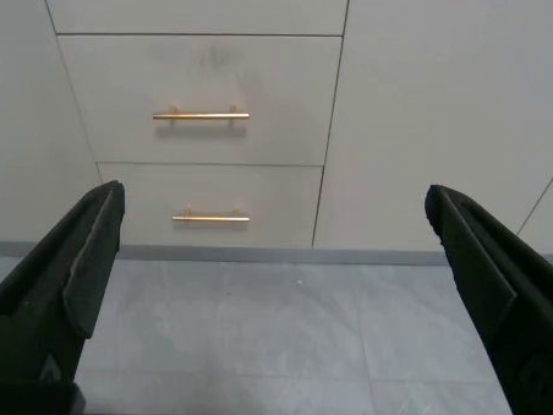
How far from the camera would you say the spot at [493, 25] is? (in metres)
0.567
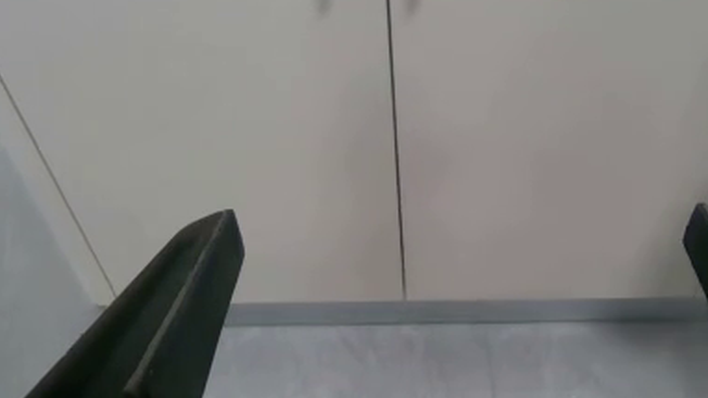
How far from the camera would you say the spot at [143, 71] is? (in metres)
0.643
